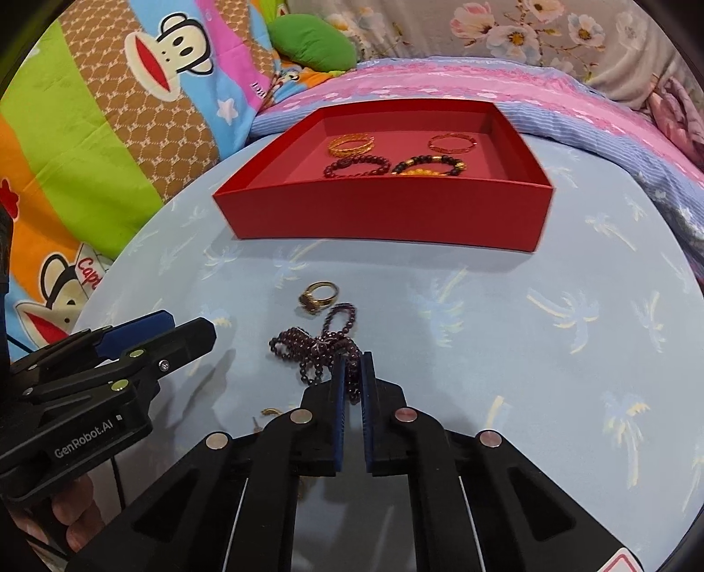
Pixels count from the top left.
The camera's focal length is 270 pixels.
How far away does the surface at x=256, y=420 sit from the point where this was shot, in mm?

124 millimetres.

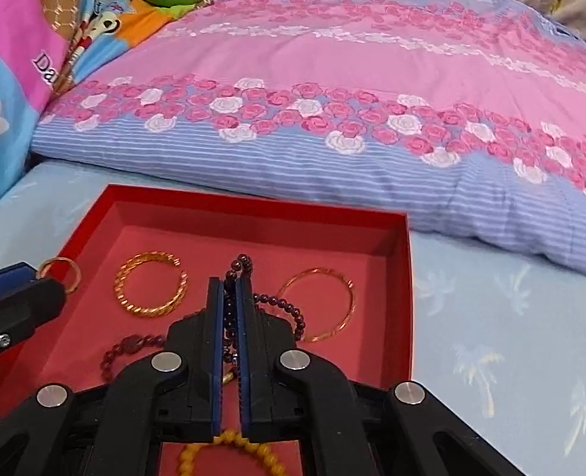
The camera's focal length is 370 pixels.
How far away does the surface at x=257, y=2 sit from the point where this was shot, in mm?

689 millimetres.

